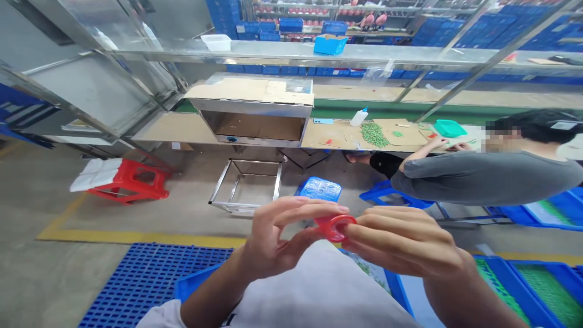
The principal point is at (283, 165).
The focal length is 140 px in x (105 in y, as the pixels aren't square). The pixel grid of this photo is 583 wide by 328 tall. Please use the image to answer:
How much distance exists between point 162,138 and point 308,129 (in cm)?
116.5

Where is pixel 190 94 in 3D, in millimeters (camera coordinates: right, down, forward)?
(-452, -460, 696)

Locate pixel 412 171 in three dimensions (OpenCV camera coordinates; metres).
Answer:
(0.819, 0.050, 0.892)

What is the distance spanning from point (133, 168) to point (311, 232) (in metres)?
1.792

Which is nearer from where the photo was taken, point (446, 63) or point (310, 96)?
point (310, 96)

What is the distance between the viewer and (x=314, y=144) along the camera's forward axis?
990mm

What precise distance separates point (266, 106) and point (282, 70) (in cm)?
352.7

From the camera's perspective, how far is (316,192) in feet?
3.461

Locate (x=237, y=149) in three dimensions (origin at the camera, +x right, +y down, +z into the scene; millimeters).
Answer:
(-556, -263, 1757)

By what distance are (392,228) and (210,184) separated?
1.739 meters

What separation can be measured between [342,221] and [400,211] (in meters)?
0.068

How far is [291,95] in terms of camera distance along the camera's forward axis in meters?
0.702

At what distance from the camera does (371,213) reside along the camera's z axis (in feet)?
0.512

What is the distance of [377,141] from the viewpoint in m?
1.060

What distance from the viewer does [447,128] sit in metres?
1.115

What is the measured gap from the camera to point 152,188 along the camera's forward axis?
4.886ft

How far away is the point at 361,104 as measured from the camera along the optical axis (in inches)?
57.10

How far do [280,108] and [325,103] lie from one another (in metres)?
0.966

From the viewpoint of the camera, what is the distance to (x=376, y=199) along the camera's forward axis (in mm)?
1382
